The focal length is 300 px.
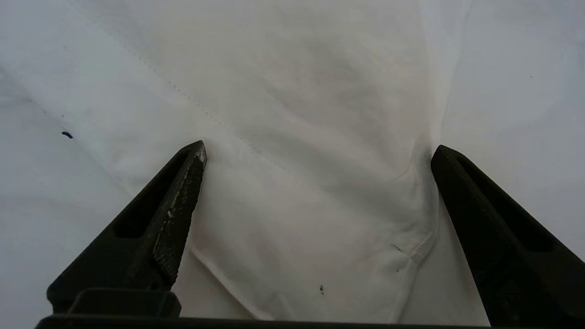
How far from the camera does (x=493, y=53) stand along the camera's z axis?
0.150 m

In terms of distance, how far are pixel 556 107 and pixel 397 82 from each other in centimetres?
7.6

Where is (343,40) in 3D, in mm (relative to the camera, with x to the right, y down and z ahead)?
(25, -62, 145)

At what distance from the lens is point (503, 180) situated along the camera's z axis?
0.402 ft

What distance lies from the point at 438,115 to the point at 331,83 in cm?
5.3

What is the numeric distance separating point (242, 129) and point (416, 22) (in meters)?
0.103

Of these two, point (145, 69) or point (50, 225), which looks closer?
point (50, 225)

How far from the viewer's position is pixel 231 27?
5.96 inches

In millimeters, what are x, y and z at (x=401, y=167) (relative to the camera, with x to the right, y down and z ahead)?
(48, 0, 131)

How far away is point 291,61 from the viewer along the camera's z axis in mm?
147

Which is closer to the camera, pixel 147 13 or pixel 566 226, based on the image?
pixel 566 226

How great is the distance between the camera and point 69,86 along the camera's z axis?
136 mm

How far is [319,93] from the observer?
0.470ft

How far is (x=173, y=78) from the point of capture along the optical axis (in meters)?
0.144

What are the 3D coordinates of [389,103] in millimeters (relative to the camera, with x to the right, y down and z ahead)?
(45, -30, 138)

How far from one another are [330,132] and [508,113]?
0.272 ft

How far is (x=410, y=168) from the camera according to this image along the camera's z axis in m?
0.131

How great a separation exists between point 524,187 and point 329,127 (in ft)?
0.279

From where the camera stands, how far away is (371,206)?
0.127m

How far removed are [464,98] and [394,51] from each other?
1.57 inches
